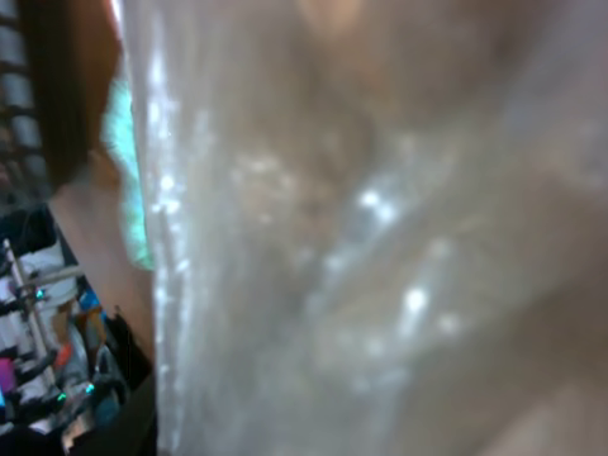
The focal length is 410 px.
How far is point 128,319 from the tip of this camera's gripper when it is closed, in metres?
0.413

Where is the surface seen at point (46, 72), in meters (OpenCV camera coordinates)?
(-0.233, -0.140, 0.357)

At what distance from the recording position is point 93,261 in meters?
0.540

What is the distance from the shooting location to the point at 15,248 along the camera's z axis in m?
3.143

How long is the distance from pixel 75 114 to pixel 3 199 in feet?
0.345

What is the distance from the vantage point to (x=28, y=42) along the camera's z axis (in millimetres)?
339

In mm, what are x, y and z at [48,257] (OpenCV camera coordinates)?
(-2084, 243, 3242)

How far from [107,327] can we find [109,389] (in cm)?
7.8

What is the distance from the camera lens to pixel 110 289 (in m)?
0.495

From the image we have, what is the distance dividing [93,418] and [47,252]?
11.320 ft

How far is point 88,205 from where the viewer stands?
0.485 m

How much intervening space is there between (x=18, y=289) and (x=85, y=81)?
2.603m

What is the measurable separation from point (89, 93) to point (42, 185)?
10.5cm

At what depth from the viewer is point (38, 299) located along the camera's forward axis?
282.2 cm

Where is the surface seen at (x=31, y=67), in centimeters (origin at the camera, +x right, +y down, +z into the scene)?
(-24.1, -14.1, 34.8)

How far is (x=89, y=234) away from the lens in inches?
20.34

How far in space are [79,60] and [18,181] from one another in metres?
0.129

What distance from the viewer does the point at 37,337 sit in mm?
2476

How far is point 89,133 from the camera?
1.317 feet
